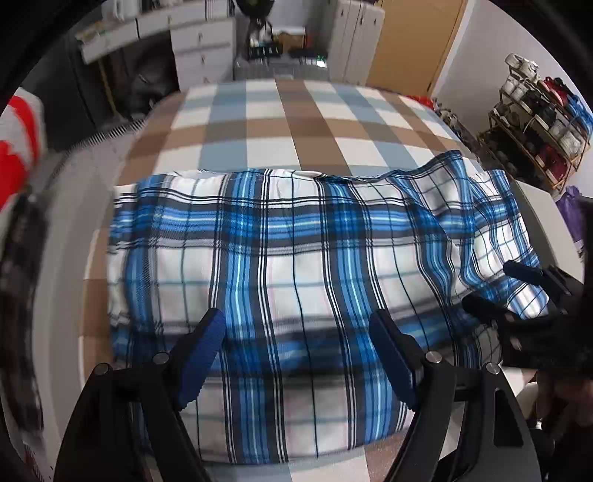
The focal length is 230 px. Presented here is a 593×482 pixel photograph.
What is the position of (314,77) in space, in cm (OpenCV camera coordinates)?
(7.9, -82.9, 84.6)

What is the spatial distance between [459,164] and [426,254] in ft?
0.355

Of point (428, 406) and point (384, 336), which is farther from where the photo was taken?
point (384, 336)

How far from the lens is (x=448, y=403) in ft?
0.148

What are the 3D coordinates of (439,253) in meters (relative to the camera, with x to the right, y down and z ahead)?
(0.141, 0.001, 0.196)

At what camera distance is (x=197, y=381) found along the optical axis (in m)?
0.071

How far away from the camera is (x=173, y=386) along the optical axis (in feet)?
0.188

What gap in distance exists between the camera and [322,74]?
836 mm

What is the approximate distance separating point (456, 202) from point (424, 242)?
0.197ft

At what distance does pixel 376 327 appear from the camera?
0.100 metres

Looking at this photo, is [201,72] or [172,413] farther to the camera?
[201,72]

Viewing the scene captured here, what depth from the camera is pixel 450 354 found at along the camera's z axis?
0.447 feet

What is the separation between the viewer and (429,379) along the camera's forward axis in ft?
0.192

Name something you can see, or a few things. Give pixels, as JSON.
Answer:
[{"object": "tall white cabinet", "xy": [356, 41]}, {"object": "shoe rack", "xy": [537, 122]}]

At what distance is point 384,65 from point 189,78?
1.471 m

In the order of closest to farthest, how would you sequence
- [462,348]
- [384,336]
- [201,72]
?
[384,336], [462,348], [201,72]

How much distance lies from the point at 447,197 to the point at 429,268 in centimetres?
8.1

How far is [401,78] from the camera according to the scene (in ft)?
4.522
